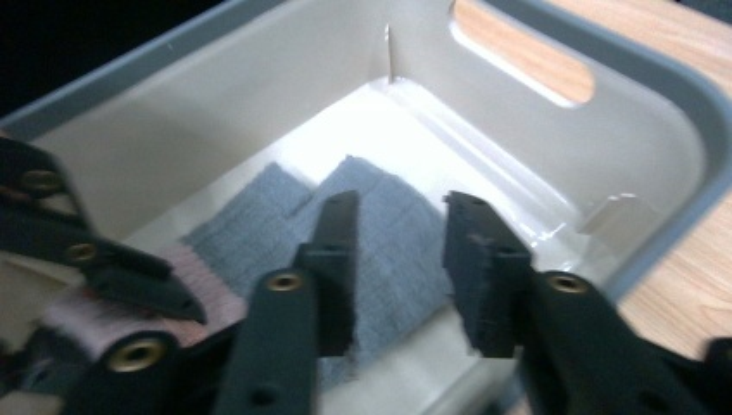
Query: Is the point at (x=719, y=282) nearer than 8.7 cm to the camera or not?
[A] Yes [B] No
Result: B
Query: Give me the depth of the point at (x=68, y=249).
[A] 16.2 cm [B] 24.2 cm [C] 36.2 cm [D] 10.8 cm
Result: D
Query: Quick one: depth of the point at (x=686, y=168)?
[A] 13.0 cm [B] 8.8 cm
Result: A
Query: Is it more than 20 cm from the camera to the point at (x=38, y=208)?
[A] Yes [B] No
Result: B
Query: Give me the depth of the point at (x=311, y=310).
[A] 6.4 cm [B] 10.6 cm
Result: A
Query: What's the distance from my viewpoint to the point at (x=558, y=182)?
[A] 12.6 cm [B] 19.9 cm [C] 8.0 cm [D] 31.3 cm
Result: B
